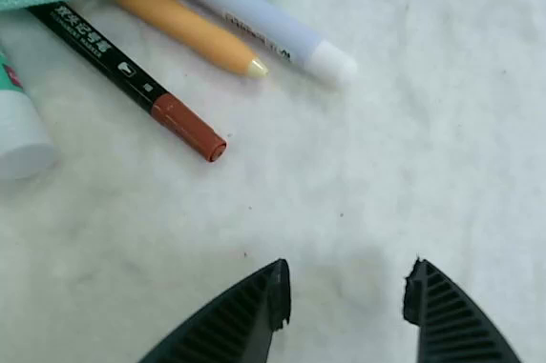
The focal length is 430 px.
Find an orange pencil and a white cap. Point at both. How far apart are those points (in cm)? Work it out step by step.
Orange pencil: at (191, 31), depth ~ 16.3 cm
White cap: at (330, 64), depth ~ 16.0 cm
Difference across the image ~ 5.4 cm
Depth difference = 16.3 - 16.0 = 0.3 cm
Distance = sqrt(difference across the image**2 + depth difference**2) = sqrt(5.4**2 + 0.3**2) = 5.4 cm
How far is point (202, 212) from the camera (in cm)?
15.8
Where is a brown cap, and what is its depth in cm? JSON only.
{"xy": [190, 127], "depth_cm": 15.4}
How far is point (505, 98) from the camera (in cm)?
17.0
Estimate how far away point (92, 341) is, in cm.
14.8
